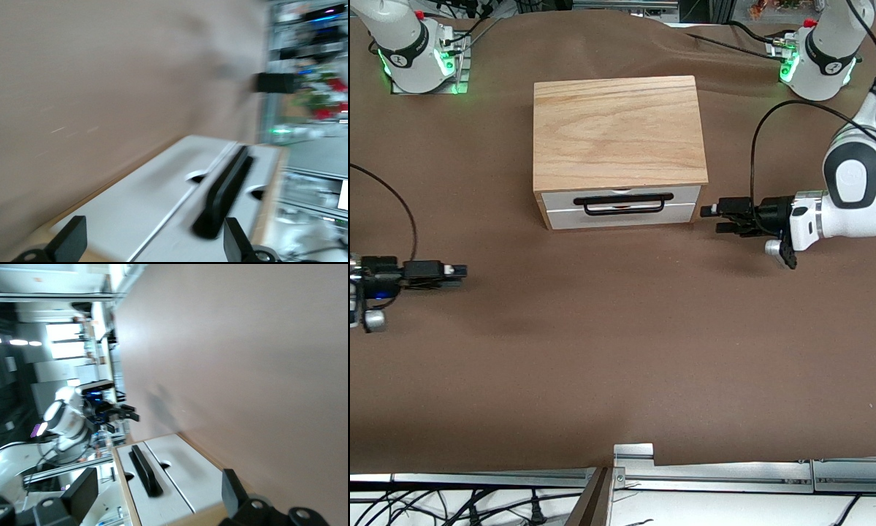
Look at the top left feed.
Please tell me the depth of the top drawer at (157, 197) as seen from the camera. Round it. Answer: approximately 29cm
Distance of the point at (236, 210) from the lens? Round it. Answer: approximately 25cm
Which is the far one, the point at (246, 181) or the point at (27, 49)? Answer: the point at (246, 181)
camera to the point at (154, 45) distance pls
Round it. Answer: approximately 40cm
